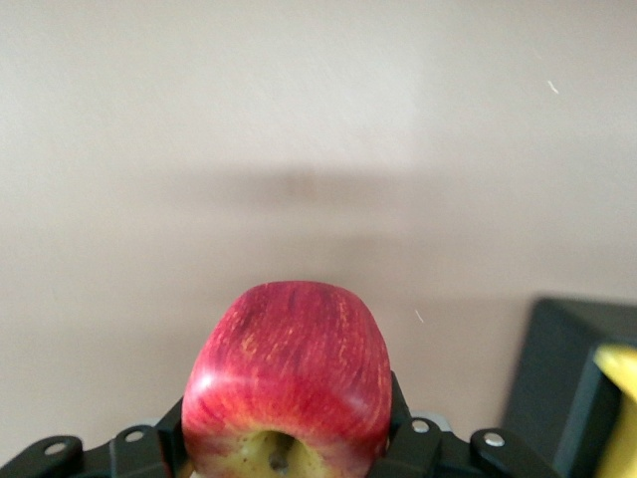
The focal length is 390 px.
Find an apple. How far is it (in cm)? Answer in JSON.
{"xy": [289, 392], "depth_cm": 9.7}
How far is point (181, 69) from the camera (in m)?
0.298
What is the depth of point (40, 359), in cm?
37.2
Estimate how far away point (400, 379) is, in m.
0.374
